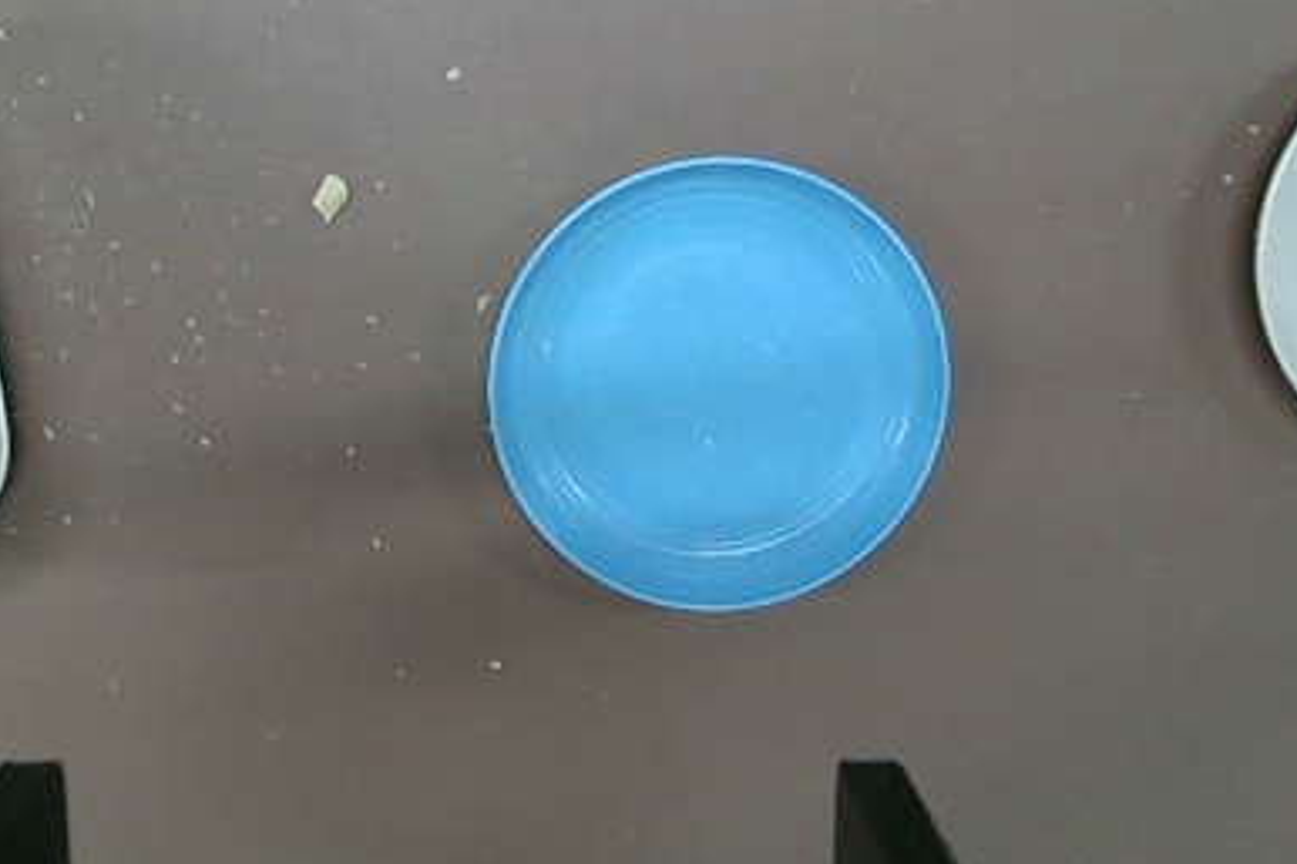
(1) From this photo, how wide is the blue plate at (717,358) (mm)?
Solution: Best guess: 199 mm.
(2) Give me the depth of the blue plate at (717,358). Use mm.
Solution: Approximately 574 mm.
